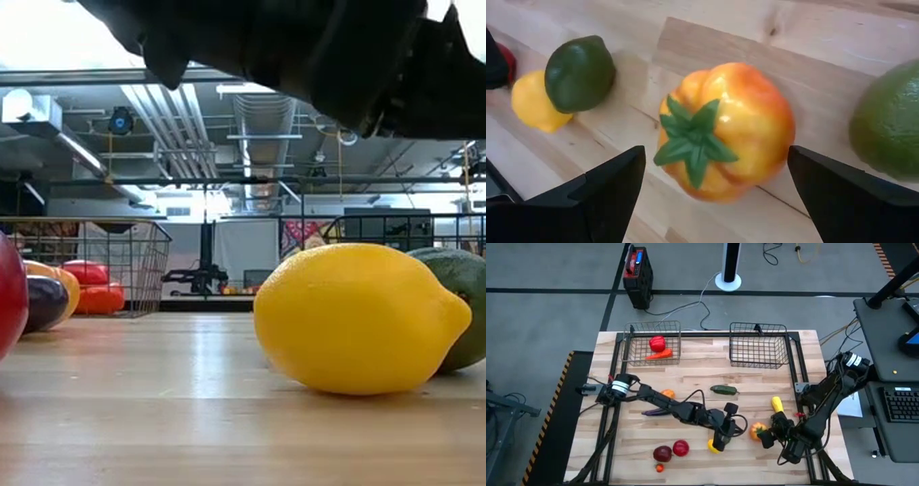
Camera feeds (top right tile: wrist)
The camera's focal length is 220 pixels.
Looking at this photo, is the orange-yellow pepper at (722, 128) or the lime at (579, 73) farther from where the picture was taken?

the lime

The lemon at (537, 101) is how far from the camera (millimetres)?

~221 millimetres

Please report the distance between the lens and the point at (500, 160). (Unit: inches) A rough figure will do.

~13 inches

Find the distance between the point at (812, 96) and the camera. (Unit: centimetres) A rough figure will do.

~14 centimetres

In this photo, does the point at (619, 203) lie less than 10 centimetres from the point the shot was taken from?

yes

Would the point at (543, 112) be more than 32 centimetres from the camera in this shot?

no

